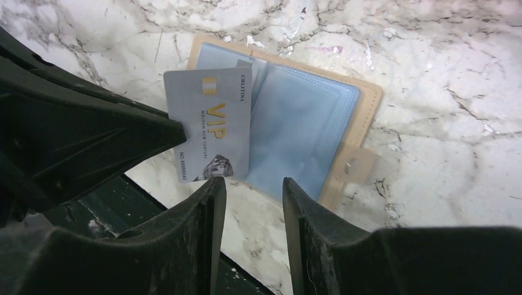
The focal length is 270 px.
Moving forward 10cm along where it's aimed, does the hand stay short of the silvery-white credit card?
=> nope
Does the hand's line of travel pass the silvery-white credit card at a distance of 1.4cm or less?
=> nope
